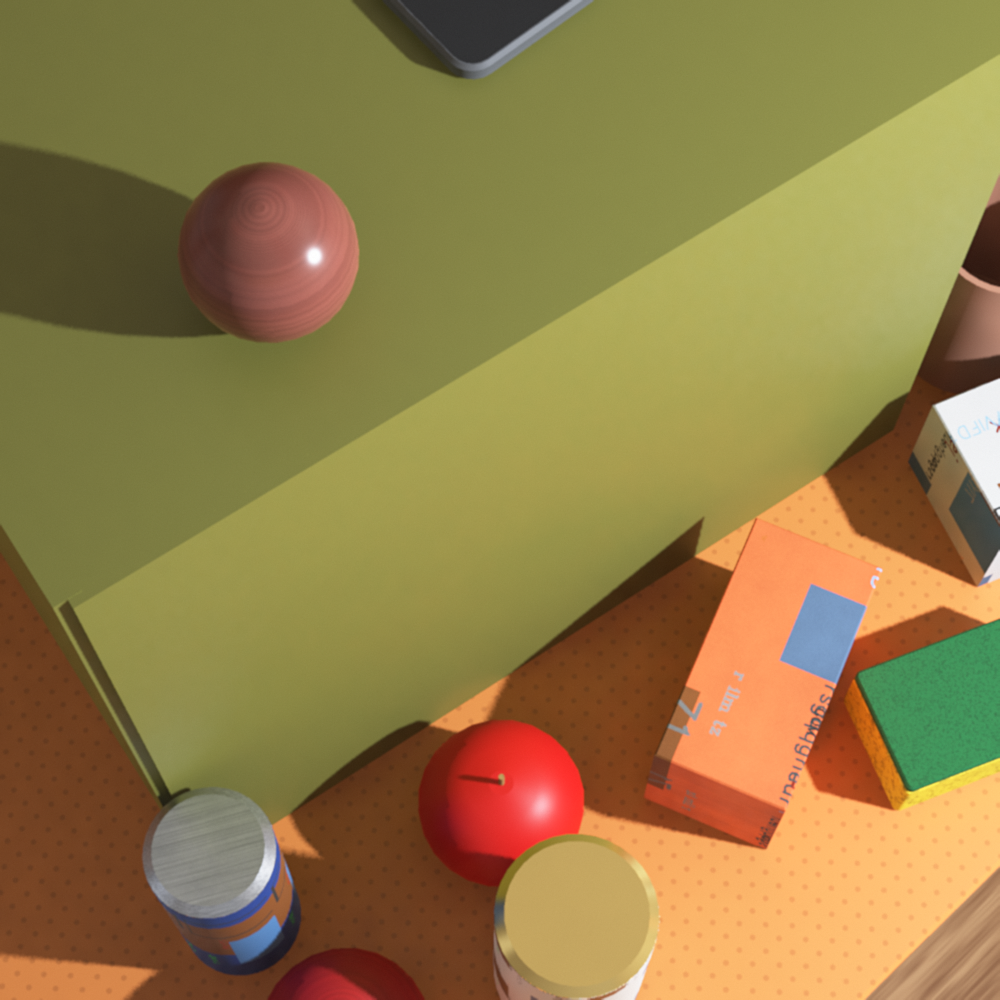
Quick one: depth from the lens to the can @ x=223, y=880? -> 0.866 metres
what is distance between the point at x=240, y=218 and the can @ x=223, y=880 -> 0.310 metres
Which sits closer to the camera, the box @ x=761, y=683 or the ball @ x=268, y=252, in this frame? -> the ball
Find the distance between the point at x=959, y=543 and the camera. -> 1.056 metres
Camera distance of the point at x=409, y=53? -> 0.756 metres
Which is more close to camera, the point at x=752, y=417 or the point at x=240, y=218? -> the point at x=240, y=218
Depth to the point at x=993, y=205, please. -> 1.054 metres
